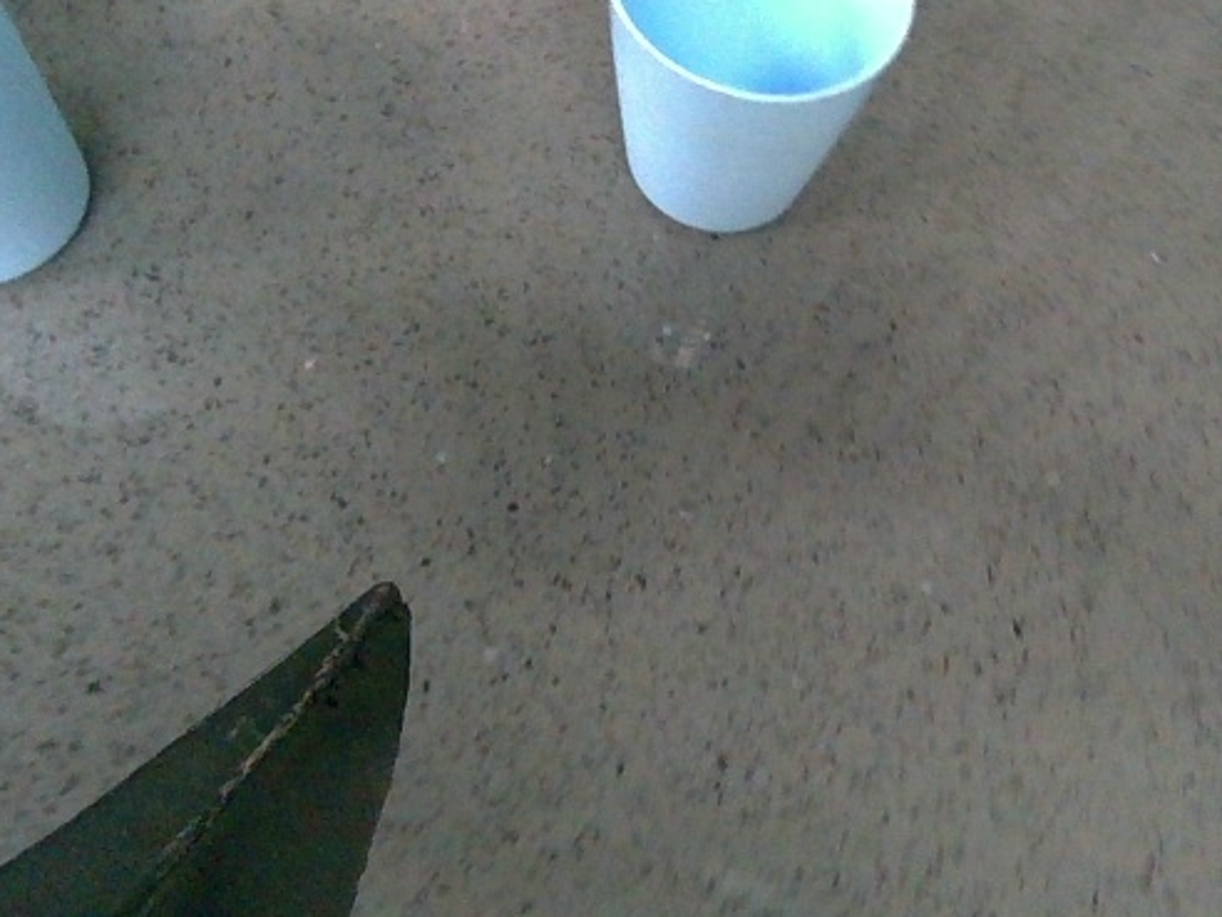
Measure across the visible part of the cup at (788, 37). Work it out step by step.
Physical size ≈ 7.4 cm
Edge pixels: (614, 56), (910, 24)
Size in the image = √((910 − 614)² + (56 − 24)²) = 298 px
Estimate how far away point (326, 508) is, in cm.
25.6
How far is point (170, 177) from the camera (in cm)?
28.3
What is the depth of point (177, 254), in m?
0.275
